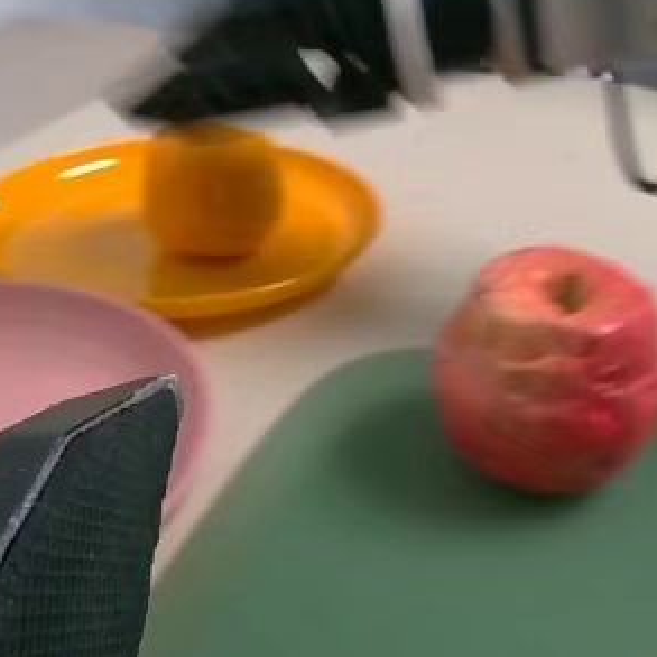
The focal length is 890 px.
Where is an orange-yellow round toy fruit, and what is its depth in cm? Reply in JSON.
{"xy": [211, 176], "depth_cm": 38.0}
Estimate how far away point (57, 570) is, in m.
0.069
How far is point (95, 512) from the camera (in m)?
0.077
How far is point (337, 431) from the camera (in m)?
0.311
